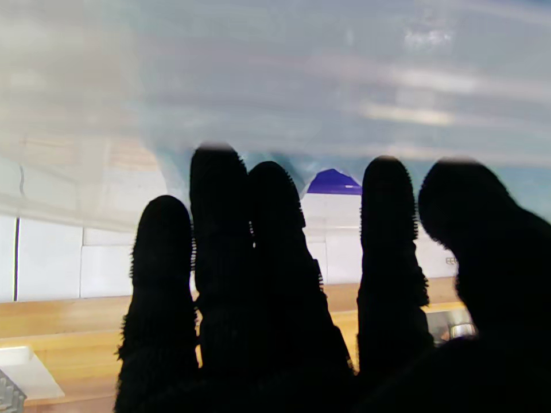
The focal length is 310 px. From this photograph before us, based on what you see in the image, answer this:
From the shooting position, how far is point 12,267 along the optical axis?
0.301 meters

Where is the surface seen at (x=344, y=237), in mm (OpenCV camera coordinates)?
(85, 38, 377)

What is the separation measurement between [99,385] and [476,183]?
0.358 metres

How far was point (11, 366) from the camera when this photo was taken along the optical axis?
0.294m

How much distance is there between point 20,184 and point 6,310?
113mm

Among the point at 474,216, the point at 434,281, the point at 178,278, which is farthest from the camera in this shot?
the point at 434,281

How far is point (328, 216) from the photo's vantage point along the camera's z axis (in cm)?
37.5

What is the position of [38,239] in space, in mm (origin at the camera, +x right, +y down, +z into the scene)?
(-216, 30, 306)

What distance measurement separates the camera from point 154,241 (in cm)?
10.1

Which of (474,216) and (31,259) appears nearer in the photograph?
(474,216)

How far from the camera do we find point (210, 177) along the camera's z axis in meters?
0.097

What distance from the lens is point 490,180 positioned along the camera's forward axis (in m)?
0.071

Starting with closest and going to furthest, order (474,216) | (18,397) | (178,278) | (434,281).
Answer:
(474,216), (178,278), (18,397), (434,281)

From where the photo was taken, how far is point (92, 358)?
0.308 m

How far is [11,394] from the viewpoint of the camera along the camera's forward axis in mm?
290

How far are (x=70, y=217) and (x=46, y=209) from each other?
0.067ft

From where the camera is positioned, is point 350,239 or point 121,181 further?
point 350,239

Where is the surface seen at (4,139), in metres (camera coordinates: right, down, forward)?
(-0.196, -0.049, 0.244)

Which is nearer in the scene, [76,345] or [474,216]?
[474,216]

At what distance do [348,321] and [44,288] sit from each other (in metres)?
0.308

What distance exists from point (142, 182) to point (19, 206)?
104mm

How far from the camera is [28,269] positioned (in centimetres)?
30.3

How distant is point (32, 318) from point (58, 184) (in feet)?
0.405
